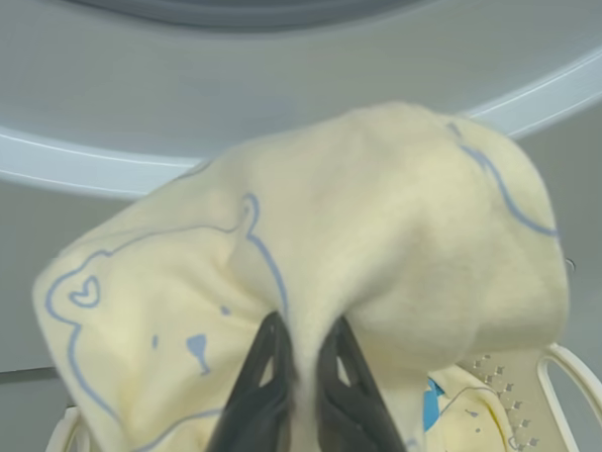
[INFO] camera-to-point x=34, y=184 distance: 22 centimeters
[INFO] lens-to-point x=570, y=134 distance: 24 centimeters
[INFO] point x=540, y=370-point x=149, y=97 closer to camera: Point x=149, y=97
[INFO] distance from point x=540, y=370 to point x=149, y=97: 27 centimeters
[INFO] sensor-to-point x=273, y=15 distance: 19 centimeters
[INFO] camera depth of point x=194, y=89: 22 centimeters
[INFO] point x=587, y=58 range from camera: 22 centimeters
